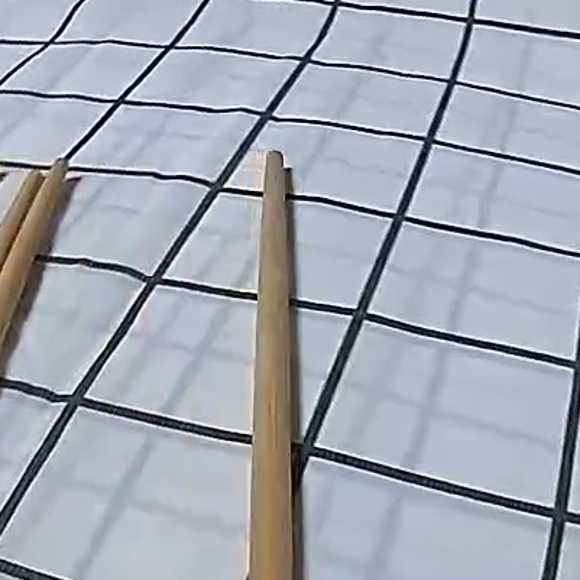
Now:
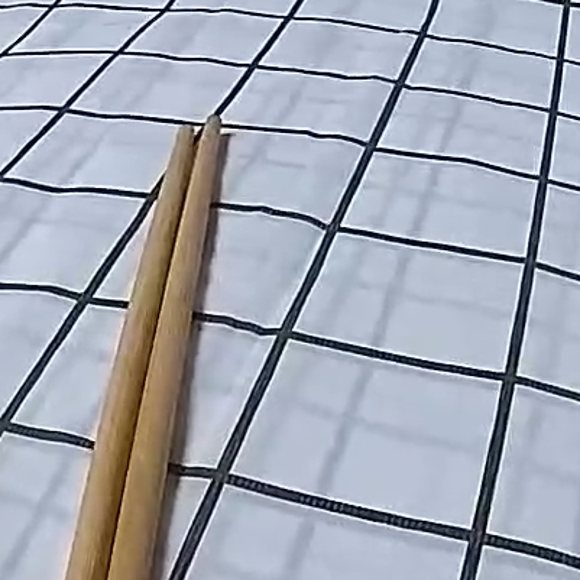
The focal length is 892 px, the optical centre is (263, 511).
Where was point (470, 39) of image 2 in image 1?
[357, 64]
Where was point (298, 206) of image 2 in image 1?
[124, 255]
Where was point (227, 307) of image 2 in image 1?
[26, 370]
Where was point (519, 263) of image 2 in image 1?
[349, 314]
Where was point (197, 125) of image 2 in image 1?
[47, 168]
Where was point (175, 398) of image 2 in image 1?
out of view
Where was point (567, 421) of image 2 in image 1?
[365, 497]
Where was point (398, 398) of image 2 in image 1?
[180, 471]
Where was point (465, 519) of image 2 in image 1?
out of view
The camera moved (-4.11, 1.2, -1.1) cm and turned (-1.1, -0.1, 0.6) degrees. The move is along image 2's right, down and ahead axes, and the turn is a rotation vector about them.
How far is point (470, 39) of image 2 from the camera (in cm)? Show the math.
Same point in image 1: (357, 64)
Lens distortion: too large to triangulate
Depth by eye ≈ 26.3 cm
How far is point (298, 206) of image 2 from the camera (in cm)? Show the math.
Same point in image 1: (124, 255)
Lens distortion: too large to triangulate
Depth by eye ≈ 20.9 cm
